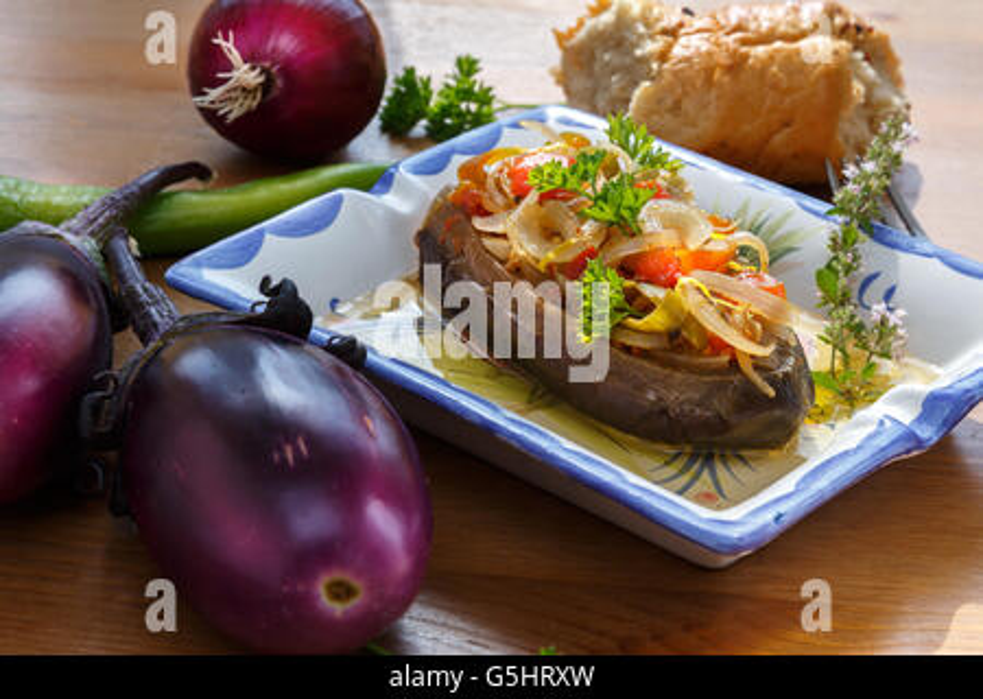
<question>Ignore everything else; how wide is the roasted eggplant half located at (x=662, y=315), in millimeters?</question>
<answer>About 76 mm.</answer>
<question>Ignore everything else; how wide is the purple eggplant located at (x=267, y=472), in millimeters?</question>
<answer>About 70 mm.</answer>
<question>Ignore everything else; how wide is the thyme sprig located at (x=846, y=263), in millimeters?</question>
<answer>About 32 mm.</answer>
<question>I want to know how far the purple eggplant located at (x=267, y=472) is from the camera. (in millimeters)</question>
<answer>About 454 mm.</answer>
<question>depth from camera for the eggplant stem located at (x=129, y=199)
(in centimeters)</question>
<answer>About 62 cm.</answer>
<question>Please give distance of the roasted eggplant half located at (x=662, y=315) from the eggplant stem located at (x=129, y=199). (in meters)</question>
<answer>About 0.19 m.</answer>
